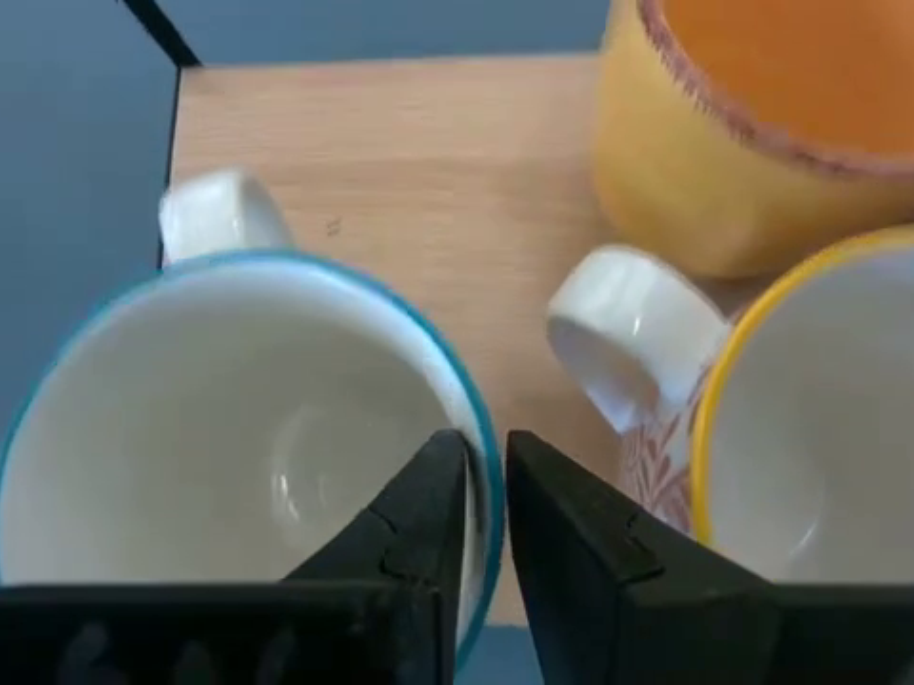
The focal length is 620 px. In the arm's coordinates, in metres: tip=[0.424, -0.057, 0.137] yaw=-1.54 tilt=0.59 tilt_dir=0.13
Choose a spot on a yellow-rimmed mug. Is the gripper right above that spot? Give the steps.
Yellow-rimmed mug: at (880, 419)
Spot straight below the gripper: (479, 478)
Error right in the image ≈ 0.080 m
Error up in the image ≈ 0.008 m
Image right, in the arm's axes = (cos(yaw), sin(yaw)) = (cos(-1.54), sin(-1.54)) = (0.031, -1.000)
Image up, in the arm's axes = (-sin(yaw), cos(yaw)) = (1.000, 0.031)
Move = error right × image right + error up × image up = 0.080 × (0.031, -1.000) + 0.008 × (1.000, 0.031) = (0.010, -0.080) m
Goal = tip + move = (0.424, -0.057) + (0.010, -0.080) = (0.434, -0.137) m
Length of the move = √(0.010² + (-0.080)²) = 0.081 m
Lined up (within 0.02 m)? 0.081 ≥ 0.02, so no
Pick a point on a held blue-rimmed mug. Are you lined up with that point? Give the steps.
Held blue-rimmed mug: at (242, 457)
Spot straight below the gripper: (479, 478)
Error right in the image ≈ -0.054 m
Error up in the image ≈ 0.003 m
Image right, in the arm's axes = (cos(yaw), sin(yaw)) = (cos(-1.54), sin(-1.54)) = (0.031, -1.000)
Image up, in the arm's axes = (-sin(yaw), cos(yaw)) = (1.000, 0.031)
Move = error right × image right + error up × image up = -0.054 × (0.031, -1.000) + 0.003 × (1.000, 0.031) = (0.001, 0.054) m
Goal = tip + move = (0.424, -0.057) + (0.001, 0.054) = (0.425, -0.003) m
Length of the move = √(0.001² + 0.054²) = 0.054 m
Lined up (within 0.02 m)? 0.054 ≥ 0.02, so no
